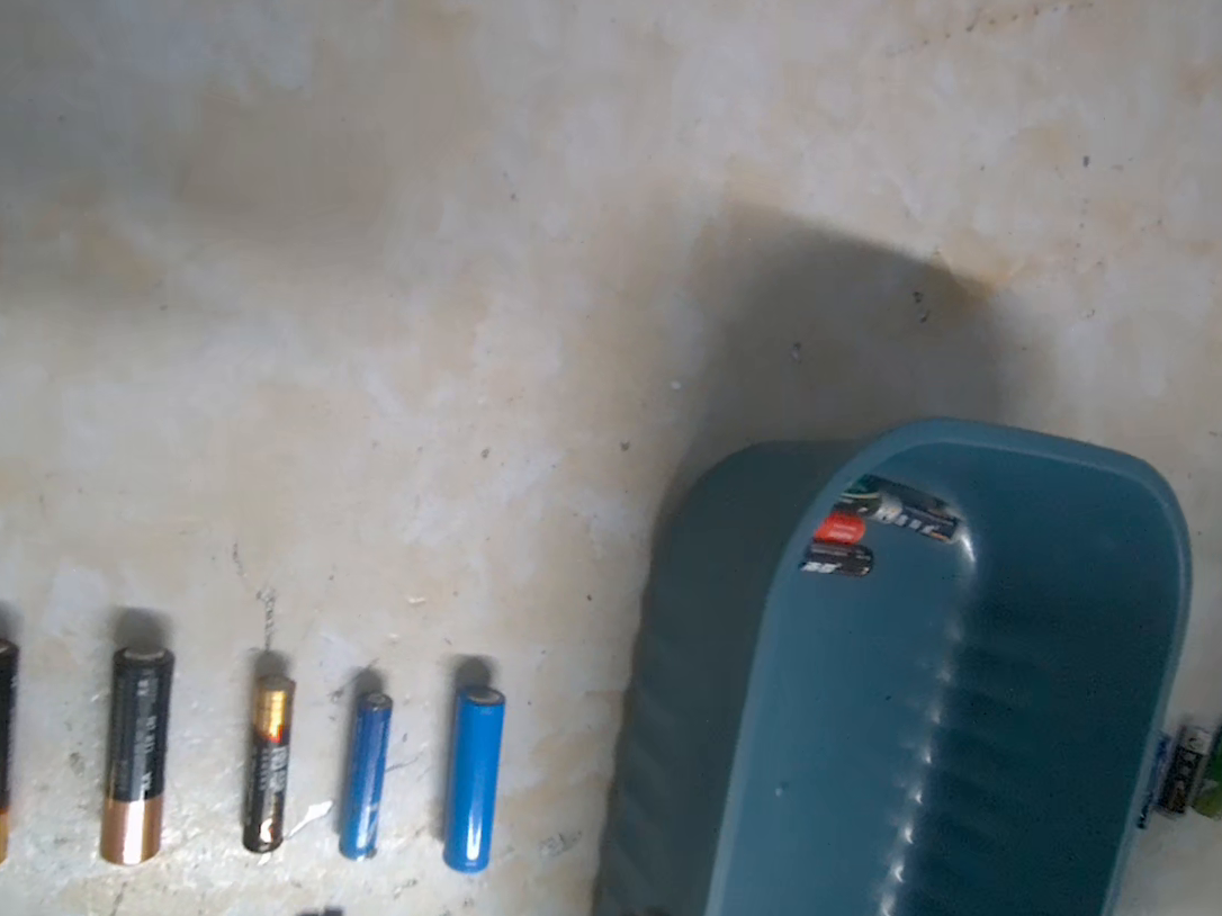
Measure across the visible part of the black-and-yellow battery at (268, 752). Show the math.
Real size ~ 4.5 cm
Endpoints: (262, 852), (274, 675)
Size in the image = sqrt((274 - 262)**2 + (852 - 675)**2) = 177 px
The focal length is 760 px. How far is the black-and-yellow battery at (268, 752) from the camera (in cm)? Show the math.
Distance = focal length * real size / size in the image = 760 * 4.5 / 177 = 19.3 cm
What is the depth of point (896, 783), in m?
0.288
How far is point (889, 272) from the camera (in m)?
0.250
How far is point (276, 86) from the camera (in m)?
0.177
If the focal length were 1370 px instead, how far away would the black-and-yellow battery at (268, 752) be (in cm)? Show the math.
Distance = focal length * real size / size in the image = 1370 * 4.5 / 177 = 34.8 cm
